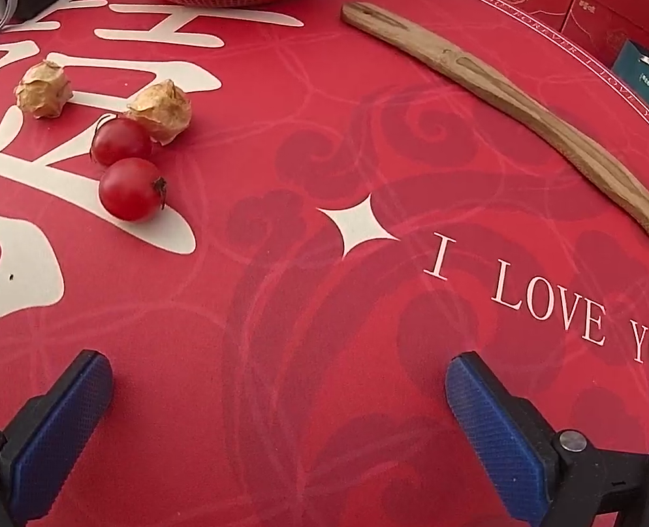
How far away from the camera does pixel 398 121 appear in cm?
17.5

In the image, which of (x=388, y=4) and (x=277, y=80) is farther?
(x=388, y=4)

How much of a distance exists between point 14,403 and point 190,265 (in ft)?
0.26

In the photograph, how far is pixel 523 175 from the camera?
0.17 meters

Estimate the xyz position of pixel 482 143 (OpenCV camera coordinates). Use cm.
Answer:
(7.6, -5.5, 17.4)

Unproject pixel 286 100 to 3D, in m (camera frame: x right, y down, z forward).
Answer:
(-0.017, -0.075, 0.175)

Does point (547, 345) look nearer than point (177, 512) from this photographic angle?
No

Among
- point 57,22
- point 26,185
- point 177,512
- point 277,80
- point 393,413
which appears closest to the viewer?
point 177,512

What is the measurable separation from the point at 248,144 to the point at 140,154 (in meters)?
0.04

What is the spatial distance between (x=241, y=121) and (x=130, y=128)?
0.05 metres

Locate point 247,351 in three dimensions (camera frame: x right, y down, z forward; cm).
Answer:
(-2.3, 2.6, 11.7)

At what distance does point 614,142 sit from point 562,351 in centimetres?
15.8

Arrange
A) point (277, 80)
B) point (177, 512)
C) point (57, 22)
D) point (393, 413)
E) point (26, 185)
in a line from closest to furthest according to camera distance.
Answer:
point (177, 512)
point (393, 413)
point (26, 185)
point (277, 80)
point (57, 22)

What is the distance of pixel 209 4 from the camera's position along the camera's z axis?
21.0 centimetres

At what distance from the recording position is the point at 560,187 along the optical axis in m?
0.17

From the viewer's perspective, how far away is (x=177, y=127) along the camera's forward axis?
0.473 ft

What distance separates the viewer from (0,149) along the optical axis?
147mm

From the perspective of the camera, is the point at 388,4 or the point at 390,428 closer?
the point at 390,428

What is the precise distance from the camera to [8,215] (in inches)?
5.10

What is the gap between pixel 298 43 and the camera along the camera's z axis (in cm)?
20.2

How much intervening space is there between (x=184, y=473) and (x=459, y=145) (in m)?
0.17

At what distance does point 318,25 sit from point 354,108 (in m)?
0.09

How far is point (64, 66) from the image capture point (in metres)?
0.18
